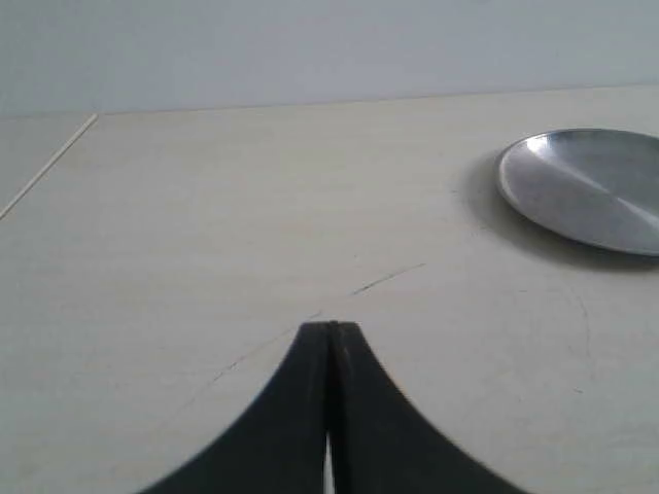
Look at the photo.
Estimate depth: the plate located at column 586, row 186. 46.3 centimeters
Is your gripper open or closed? It looks closed
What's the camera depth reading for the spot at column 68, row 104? 68.8 centimeters
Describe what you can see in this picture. A round, shiny grey metal plate sits at the right of a pale, scratched tabletop, with the dark gripper at the bottom centre and a plain light background behind.
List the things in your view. Metal plate, pale scratched tabletop, dark gripper, thin pale strip
